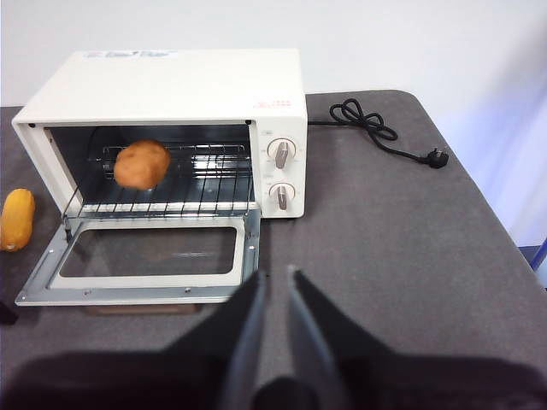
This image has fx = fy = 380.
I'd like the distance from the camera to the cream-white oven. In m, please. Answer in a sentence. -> The z-distance from the camera to the cream-white oven is 0.527 meters.
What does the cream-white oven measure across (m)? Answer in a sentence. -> The width across the cream-white oven works out to 0.356 meters.
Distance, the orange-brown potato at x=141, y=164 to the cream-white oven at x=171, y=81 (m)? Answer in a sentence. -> The orange-brown potato and the cream-white oven sit about 0.121 meters from each other.
